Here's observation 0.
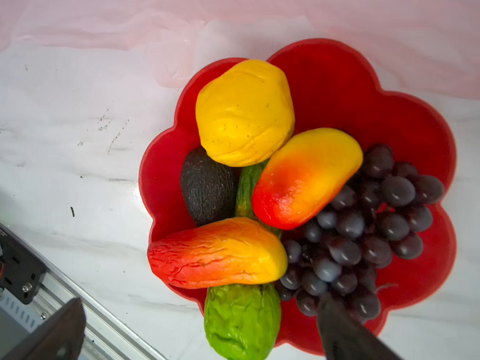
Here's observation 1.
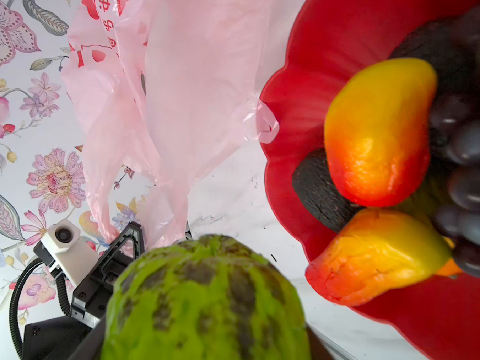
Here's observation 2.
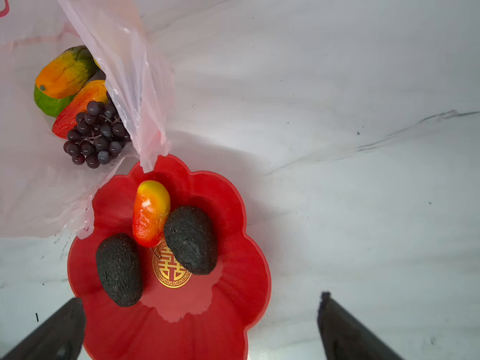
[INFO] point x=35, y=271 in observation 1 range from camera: 51.7 cm
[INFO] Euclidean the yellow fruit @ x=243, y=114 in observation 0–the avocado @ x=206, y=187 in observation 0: 7.5 cm
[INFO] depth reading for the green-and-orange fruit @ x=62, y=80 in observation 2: 28.0 cm
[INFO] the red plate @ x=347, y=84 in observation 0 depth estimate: 19.9 cm
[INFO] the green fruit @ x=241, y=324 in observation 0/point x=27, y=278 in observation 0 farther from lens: point x=27, y=278 in observation 0
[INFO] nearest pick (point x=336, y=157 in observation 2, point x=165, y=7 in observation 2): point x=336, y=157 in observation 2
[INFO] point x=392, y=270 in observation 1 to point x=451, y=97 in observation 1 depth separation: 3.0 cm
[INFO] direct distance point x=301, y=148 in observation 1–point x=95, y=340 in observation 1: 22.8 cm
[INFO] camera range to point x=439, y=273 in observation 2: 26.9 cm
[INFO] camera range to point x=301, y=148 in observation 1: 25.4 cm
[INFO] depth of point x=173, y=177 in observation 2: 28.7 cm
